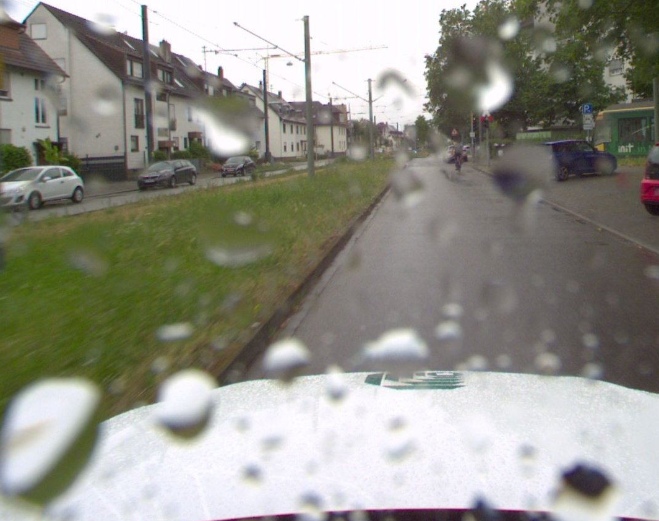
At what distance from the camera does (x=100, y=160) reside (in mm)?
40803

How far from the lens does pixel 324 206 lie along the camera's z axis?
12042mm

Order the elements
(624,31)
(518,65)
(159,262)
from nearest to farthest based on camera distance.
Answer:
(159,262)
(624,31)
(518,65)

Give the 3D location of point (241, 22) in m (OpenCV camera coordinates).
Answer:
(-3.72, -9.87, 24.62)

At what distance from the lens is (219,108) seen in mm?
62155

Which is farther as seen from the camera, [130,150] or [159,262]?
[130,150]

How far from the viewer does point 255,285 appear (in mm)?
6104

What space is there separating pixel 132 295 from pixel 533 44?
62760 millimetres

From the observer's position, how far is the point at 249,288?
5.97 meters

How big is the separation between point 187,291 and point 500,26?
65221mm

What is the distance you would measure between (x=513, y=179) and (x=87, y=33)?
36.2m

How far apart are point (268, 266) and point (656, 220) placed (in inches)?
287

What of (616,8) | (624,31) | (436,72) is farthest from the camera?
(436,72)

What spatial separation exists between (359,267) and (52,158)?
28634mm

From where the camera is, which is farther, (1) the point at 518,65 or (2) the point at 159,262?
(1) the point at 518,65

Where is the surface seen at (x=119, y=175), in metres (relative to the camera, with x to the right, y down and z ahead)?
(-13.44, -5.68, 40.88)

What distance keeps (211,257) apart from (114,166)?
35989 millimetres

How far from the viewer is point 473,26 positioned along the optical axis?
227 feet

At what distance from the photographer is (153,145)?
131 feet

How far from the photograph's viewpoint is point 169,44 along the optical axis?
5793cm

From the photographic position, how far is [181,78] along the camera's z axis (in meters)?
57.3

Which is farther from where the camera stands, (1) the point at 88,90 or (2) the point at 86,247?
(1) the point at 88,90

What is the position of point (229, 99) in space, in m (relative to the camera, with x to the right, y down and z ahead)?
(-10.47, -17.00, 64.13)
